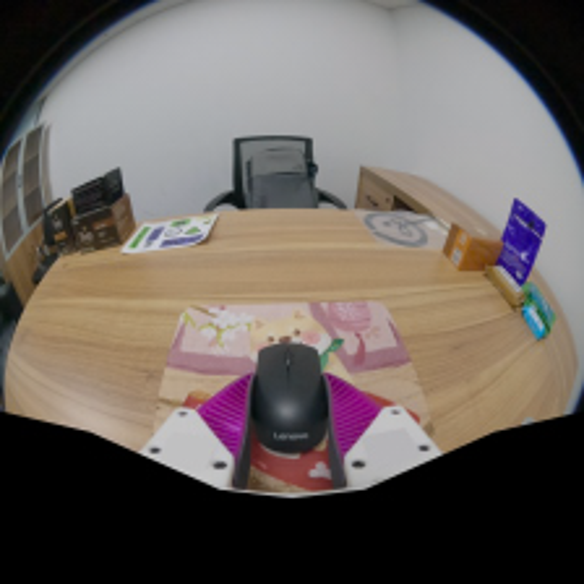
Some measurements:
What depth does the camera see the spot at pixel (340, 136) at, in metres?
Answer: Roughly 1.266 m
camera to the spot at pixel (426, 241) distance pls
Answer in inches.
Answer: Roughly 17.3 in
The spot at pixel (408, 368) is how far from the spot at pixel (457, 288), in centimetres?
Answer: Roughly 21.9 cm
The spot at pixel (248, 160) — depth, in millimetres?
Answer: Roughly 943 mm
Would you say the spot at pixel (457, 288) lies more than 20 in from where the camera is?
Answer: No
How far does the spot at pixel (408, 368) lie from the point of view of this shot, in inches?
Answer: Roughly 8.2 in
